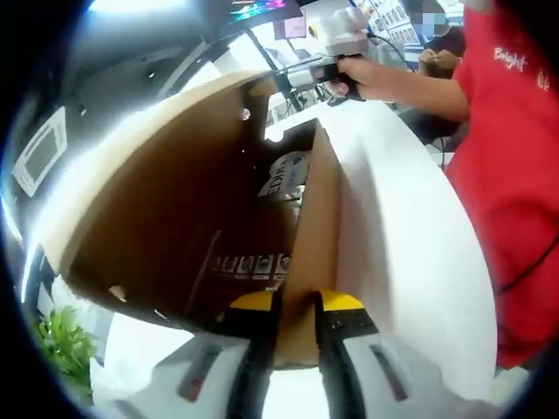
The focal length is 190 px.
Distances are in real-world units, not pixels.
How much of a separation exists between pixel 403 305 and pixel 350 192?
16.5 cm

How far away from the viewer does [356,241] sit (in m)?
0.19

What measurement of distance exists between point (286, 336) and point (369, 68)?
0.31 metres

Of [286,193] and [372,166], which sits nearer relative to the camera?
[286,193]

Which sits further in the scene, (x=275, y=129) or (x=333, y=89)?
(x=275, y=129)

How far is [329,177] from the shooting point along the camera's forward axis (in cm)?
20.9

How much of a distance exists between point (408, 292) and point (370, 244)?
6.7 centimetres

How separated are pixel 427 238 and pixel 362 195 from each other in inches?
4.14

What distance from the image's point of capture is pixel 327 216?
173 millimetres

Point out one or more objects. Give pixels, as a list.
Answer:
- box (175, 201)
- red cloth sleeve (515, 175)

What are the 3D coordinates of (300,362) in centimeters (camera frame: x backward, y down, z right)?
(-8.2, 8.9, 0.4)

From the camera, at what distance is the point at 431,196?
169 mm

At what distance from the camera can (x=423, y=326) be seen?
9.8 centimetres

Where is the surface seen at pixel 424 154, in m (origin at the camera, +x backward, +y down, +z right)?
(-0.212, -0.085, 0.196)

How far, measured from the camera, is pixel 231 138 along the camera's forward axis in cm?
23.3

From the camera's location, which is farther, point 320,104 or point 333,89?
point 320,104

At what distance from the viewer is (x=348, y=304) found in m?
0.09

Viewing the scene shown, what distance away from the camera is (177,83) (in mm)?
3032
